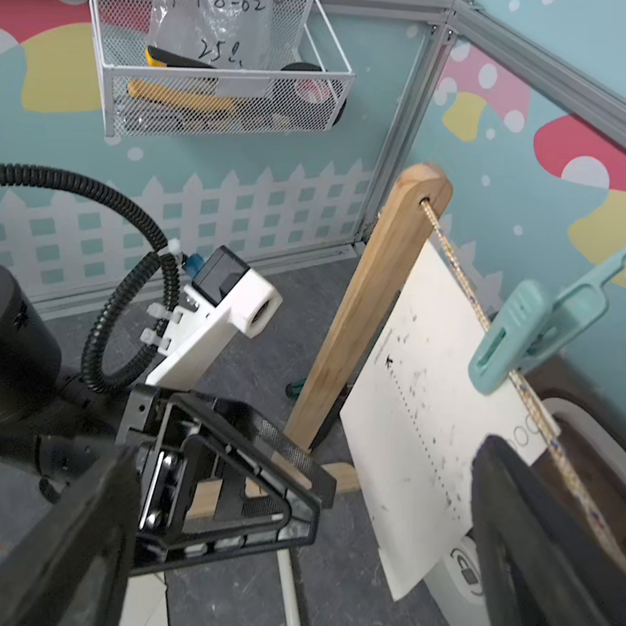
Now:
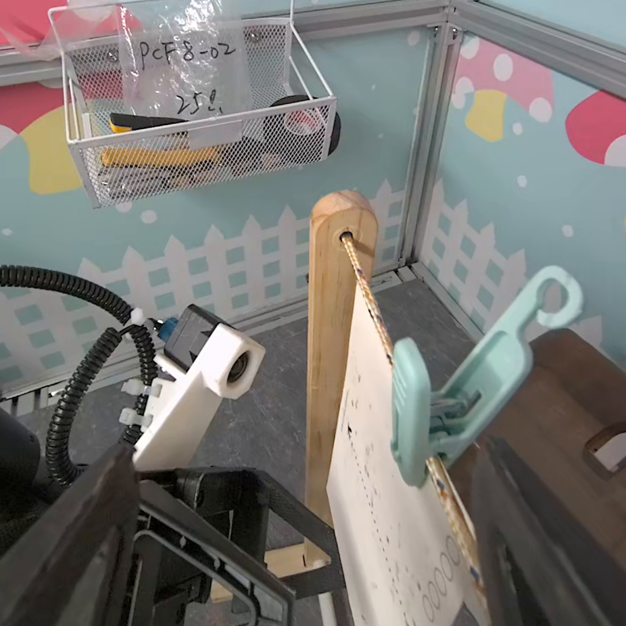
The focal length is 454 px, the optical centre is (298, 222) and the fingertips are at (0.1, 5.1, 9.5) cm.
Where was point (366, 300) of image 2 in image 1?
[442, 254]
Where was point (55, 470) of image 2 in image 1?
[88, 373]
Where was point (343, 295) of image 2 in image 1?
[402, 250]
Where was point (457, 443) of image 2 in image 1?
[532, 361]
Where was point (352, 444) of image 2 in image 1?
[392, 372]
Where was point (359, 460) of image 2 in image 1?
[401, 384]
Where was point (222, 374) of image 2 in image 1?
[251, 312]
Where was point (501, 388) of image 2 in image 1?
[577, 326]
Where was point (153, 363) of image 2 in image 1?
[177, 292]
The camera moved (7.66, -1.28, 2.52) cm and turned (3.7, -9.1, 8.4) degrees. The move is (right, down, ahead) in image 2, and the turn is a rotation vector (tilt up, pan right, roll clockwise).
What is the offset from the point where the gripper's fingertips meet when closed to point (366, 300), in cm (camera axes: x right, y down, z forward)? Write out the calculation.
Match in image 1: (442, 254)
Lens distortion: small
Corrected for the turn = (442, 254) rotated by (-3.7, 9.1, -8.4) degrees = (533, 258)
Parallax in x = 533 - 366 = 167 px
Pixels from centre = 533 - 298 = 235 px
Depth = (focal length × move right - pixels from centre × move ahead) / parallax = (454 × 7.66 - 235 × 2.52) / 167 = (3477.64 - 592.2) / 167 = 2885.44 / 167 = 17.3 cm
Right of the camera ≈ 2.6 cm
Down from the camera ≈ 2.8 cm
Offset = (right, down, depth) - fingertips = (2.6, 2.8, 17.3) - (0.1, 5.1, 9.5) = (2.5, -2.3, 7.8) cm
Would closing now pinch that exact spot? no
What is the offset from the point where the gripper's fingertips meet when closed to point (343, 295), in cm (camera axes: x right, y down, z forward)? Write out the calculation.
Match in image 1: (402, 250)
Lens distortion: small
Corrected for the turn = (402, 250) rotated by (-3.7, 9.1, -8.4) degrees = (487, 260)
Parallax in x = 487 - 343 = 144 px
Pixels from centre = 487 - 298 = 189 px
Depth = (focal length × move right - pixels from centre × move ahead) / parallax = (454 × 7.66 - 189 × 2.52) / 144 = (3477.64 - 476.28) / 144 = 3001.36 / 144 = 20.8 cm
Right of the camera ≈ 2.1 cm
Down from the camera ≈ 3.1 cm
Offset = (right, down, depth) - fingertips = (2.1, 3.1, 20.8) - (0.1, 5.1, 9.5) = (2.0, -2.0, 11.3) cm
Would closing now pinch that exact spot? no
